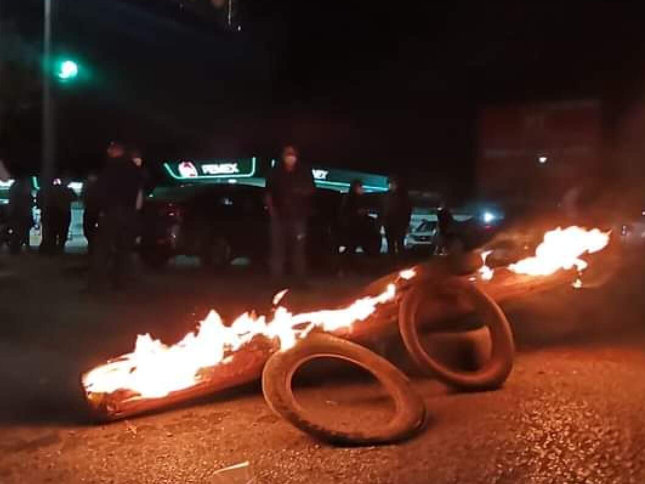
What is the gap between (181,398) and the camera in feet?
18.9

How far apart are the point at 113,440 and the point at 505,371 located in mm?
2590

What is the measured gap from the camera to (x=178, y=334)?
7.77 m

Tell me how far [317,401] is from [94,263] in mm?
5320

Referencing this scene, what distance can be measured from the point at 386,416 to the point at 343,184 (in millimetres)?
25210

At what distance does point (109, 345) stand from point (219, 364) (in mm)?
1996

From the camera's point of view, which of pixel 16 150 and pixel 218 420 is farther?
pixel 16 150

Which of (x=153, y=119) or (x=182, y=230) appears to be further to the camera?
(x=153, y=119)

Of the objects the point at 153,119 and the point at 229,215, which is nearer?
the point at 229,215

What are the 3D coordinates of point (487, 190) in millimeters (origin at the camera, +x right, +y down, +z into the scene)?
(4155, -1284, 24429)

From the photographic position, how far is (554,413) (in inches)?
226

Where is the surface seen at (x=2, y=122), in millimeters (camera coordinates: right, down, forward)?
(-8730, -3241, 26132)

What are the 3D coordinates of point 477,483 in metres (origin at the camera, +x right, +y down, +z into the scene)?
(0.72, 1.12, 4.51)

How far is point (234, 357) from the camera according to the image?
234 inches

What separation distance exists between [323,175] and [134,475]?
2776cm

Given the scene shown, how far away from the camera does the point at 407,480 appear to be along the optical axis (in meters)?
4.52

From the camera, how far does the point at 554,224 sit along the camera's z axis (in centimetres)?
1777

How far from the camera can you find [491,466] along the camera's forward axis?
15.6 ft

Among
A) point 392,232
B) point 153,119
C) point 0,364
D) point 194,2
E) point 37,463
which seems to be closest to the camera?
point 37,463

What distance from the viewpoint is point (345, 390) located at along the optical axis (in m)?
6.31

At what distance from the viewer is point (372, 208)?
17785 mm

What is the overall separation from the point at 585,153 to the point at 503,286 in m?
17.3

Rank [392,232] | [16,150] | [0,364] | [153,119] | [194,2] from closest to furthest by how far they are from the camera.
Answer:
[0,364] < [194,2] < [392,232] < [16,150] < [153,119]
